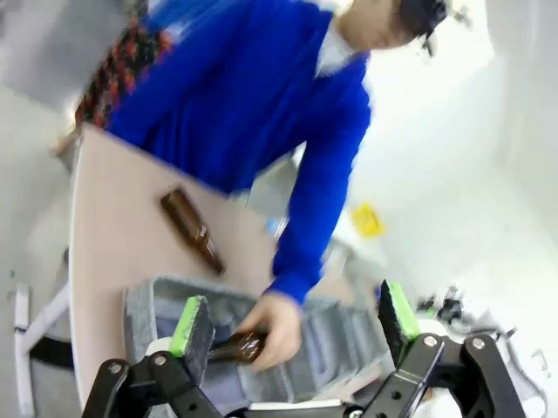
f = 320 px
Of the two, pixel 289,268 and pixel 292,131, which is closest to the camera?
pixel 289,268
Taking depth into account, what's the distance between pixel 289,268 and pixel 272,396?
25 centimeters
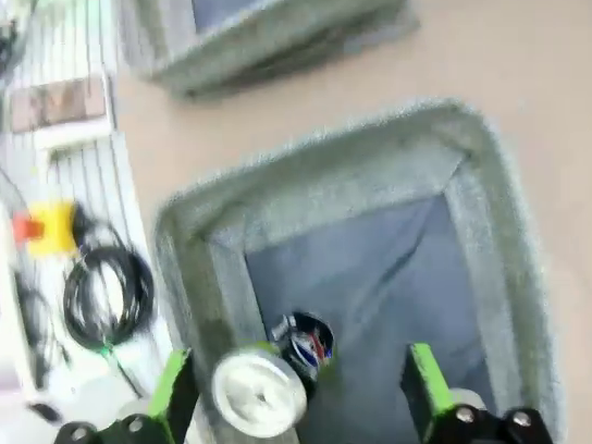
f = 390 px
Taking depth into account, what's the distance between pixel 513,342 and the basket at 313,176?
19 centimeters
